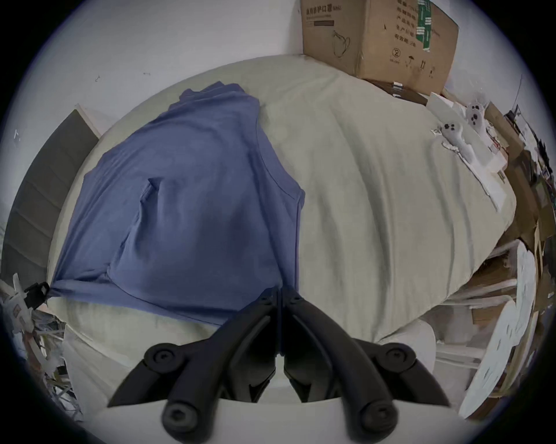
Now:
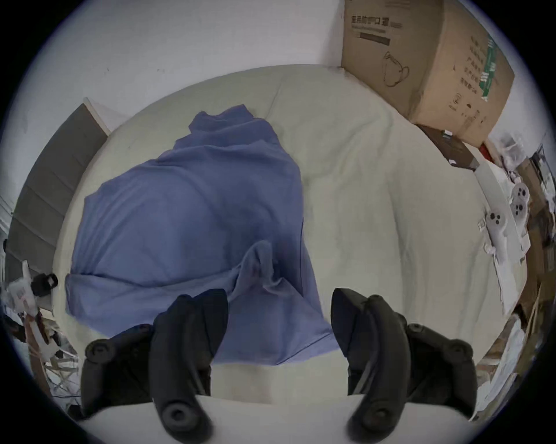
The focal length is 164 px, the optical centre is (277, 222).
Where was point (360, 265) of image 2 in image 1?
[306, 133]
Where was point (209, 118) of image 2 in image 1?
[194, 92]
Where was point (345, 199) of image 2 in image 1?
[292, 108]
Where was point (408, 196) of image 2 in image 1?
[346, 106]
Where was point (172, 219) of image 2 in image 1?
[167, 144]
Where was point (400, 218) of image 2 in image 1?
[339, 114]
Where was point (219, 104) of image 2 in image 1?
[201, 87]
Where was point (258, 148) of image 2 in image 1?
[230, 94]
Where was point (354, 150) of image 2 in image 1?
[301, 89]
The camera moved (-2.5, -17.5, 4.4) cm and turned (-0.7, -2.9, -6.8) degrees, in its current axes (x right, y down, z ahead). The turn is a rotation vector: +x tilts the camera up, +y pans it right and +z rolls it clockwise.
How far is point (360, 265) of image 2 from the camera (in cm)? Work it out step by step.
Same point in image 1: (306, 133)
Lens distortion: too large to triangulate
Depth by eye ≈ 16.8 cm
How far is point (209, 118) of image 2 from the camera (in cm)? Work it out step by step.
Same point in image 1: (194, 92)
Lens distortion: too large to triangulate
Depth by eye ≈ 28.9 cm
